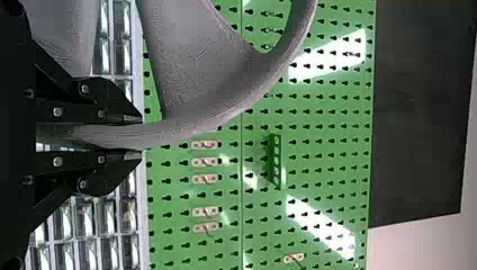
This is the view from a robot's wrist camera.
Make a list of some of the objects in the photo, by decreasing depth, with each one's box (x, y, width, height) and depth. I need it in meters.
black panel: [370, 0, 106, 227]; 0.996 m
green metal bracket: [268, 134, 18, 55]; 0.724 m
green pegboard: [147, 0, 229, 270]; 0.711 m

